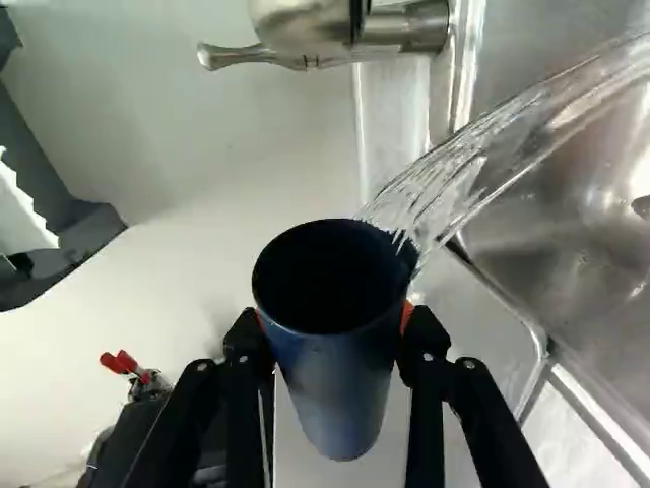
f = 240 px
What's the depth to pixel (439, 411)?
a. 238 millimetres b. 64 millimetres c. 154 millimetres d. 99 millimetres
d
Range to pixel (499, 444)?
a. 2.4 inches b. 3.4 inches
b
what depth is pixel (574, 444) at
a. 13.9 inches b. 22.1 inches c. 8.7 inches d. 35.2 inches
c
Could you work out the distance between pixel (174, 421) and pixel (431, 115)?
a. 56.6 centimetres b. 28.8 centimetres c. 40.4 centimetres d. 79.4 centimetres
c
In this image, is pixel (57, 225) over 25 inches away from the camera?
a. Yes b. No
b
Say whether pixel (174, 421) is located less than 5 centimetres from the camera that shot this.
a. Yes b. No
b
